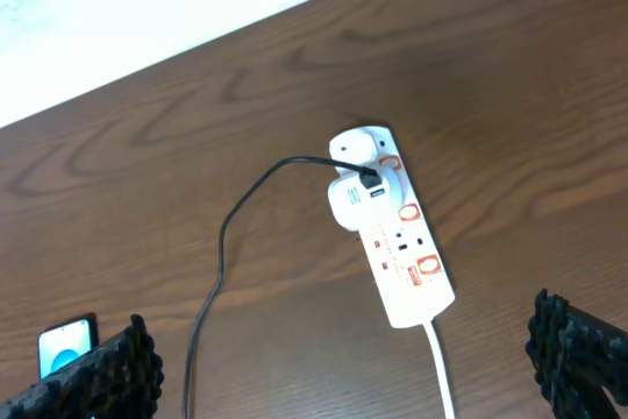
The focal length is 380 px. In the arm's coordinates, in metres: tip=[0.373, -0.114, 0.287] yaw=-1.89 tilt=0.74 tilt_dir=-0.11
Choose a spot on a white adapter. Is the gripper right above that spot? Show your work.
White adapter: pixel (345, 203)
Going straight down, the gripper lands at: (387, 328)
Gap right in the image ≈ -0.032 m
Gap up in the image ≈ 0.114 m
Image right, in the arm's axes = (cos(yaw), sin(yaw)) = (cos(-1.89), sin(-1.89)) = (-0.314, -0.949)
Image up, in the arm's axes = (-sin(yaw), cos(yaw)) = (0.949, -0.314)
Move = gap right × image right + gap up × image up = -0.032 × (-0.314, -0.949) + 0.114 × (0.949, -0.314) = (0.118, -0.005) m
Goal = tip + move = (0.373, -0.114) + (0.118, -0.005) = (0.491, -0.119) m
Distance to move = √(0.118² + (-0.005)²) = 0.118 m
Lined up (within 0.02 m)? 0.118 ≥ 0.02, so no
